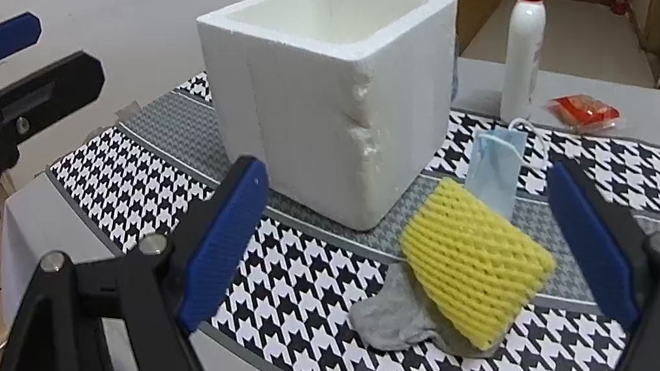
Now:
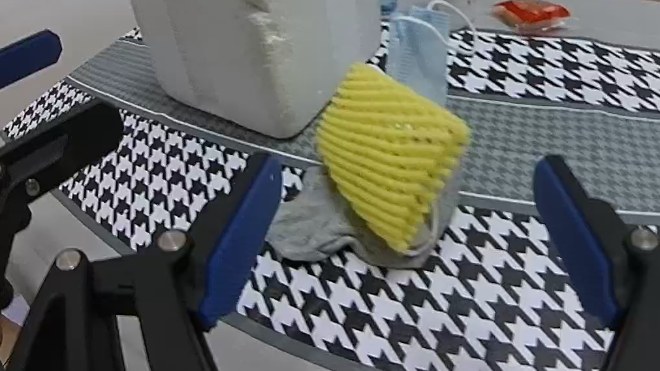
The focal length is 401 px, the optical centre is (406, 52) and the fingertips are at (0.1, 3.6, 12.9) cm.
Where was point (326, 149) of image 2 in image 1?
[415, 256]
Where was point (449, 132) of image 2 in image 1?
[539, 263]
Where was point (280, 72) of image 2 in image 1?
[370, 178]
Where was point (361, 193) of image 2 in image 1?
[451, 300]
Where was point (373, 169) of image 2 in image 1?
[464, 282]
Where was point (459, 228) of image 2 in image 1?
[522, 324]
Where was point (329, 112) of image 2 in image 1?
[418, 221]
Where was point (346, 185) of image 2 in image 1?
[435, 290]
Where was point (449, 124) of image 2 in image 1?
[539, 256]
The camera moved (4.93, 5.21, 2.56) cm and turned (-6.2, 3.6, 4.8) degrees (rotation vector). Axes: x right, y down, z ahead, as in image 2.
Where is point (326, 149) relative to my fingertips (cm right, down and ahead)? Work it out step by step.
Same point in image 1: (415, 256)
Lens distortion: too large to triangulate
Depth by eye ~ 24.5 cm
Right of the camera ~ -5.1 cm
Down from the camera ~ 6.2 cm
Offset = (right, down, depth) - fingertips = (-5.1, 6.2, 24.5) - (0.1, 3.6, 12.9) = (-5.2, 2.6, 11.6) cm
Between the fingers? no
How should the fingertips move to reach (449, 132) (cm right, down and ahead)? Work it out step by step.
Same point in image 1: (539, 263)
Lens distortion: too large to triangulate
Depth by eye ~ 18.0 cm
Right of the camera = (x - centre x) * depth / focal length = (449 - 406) * 18.0 / 401 = 1.9 cm
Down from the camera = (y - centre y) * depth / focal length = (132 - 52) * 18.0 / 401 = 3.6 cm
Offset = (right, down, depth) - fingertips = (1.9, 3.6, 18.0) - (0.1, 3.6, 12.9) = (1.8, 0.0, 5.1) cm
Between the fingers? no
